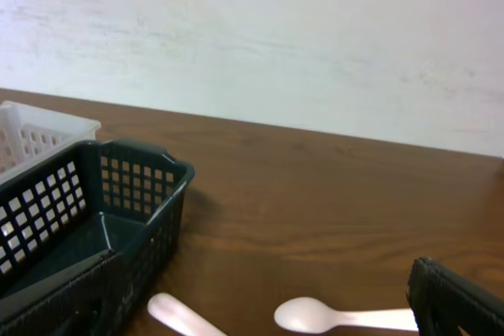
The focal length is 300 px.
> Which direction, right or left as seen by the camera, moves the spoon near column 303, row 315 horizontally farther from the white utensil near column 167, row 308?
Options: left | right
right
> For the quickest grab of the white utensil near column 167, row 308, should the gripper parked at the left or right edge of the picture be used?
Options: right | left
left
